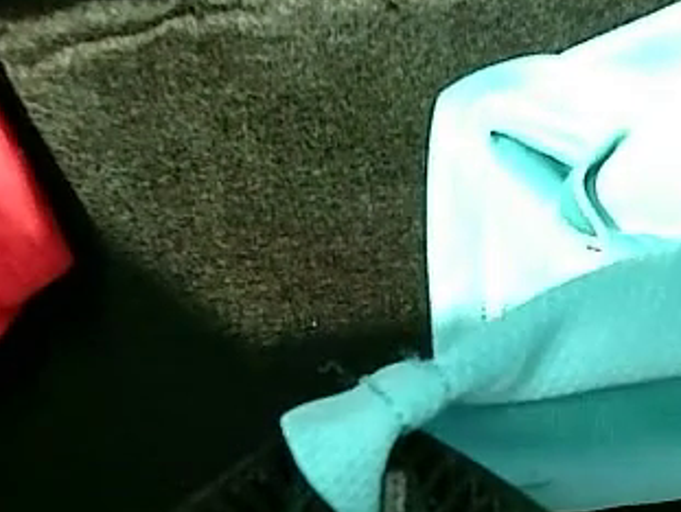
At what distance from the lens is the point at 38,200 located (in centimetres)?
22.6

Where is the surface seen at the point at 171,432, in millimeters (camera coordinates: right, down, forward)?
(-41, 44, 250)

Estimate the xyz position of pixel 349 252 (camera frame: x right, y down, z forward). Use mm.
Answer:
(2, -1, 228)

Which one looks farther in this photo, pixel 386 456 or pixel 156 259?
pixel 156 259

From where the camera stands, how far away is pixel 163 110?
0.727 feet

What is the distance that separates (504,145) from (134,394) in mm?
108

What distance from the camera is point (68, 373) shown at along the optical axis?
0.813 feet

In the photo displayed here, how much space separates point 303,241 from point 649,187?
0.255ft

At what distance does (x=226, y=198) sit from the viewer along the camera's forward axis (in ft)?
0.744

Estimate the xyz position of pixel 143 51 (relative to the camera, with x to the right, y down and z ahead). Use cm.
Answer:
(-4.1, -4.3, 21.8)

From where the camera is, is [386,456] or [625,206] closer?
[386,456]

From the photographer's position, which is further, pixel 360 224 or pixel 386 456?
pixel 360 224

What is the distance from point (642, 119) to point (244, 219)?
0.090 metres

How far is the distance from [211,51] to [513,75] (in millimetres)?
64

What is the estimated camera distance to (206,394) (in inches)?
9.64

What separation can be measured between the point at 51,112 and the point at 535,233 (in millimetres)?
107

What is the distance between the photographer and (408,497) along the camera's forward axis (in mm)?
121

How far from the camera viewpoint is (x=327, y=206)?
22.5 centimetres

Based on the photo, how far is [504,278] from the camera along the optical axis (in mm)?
220

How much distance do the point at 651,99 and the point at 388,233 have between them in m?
0.064

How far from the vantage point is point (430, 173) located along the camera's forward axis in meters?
0.218
